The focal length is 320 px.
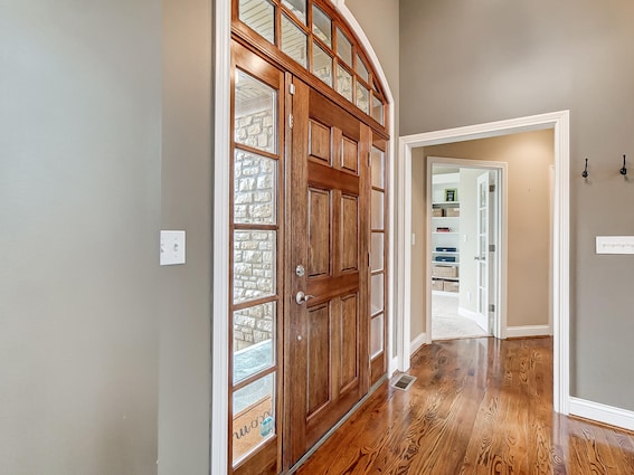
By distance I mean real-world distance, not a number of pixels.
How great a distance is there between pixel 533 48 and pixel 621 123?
2.80 ft

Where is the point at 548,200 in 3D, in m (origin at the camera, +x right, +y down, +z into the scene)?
(2.90, -0.46, 3.93)

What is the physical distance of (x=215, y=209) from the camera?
4.38 feet

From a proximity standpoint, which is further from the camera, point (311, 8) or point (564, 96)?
point (564, 96)

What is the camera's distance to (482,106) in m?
2.64

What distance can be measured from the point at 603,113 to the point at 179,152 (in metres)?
2.76

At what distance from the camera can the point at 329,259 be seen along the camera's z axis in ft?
6.77

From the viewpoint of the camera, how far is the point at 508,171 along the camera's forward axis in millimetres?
3871

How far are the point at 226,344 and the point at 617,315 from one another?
2567 mm

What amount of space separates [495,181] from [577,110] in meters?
1.71

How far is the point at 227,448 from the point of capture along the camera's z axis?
1.40m

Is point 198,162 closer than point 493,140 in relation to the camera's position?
Yes

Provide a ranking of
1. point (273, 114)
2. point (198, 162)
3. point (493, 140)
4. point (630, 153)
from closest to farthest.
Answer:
point (198, 162)
point (273, 114)
point (630, 153)
point (493, 140)

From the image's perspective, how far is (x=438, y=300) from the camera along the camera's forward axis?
6257 mm

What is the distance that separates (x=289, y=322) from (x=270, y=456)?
66 centimetres

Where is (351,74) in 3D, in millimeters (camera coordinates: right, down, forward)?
(260, -1200, 2380)

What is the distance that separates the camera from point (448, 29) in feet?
9.18

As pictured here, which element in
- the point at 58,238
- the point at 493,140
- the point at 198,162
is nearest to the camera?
the point at 58,238

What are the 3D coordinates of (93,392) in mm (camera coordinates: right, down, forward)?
(-587, 410, 882)

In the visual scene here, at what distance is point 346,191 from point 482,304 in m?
3.21

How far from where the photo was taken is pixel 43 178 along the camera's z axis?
79cm

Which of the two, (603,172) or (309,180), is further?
(603,172)

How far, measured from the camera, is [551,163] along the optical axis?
12.8 feet
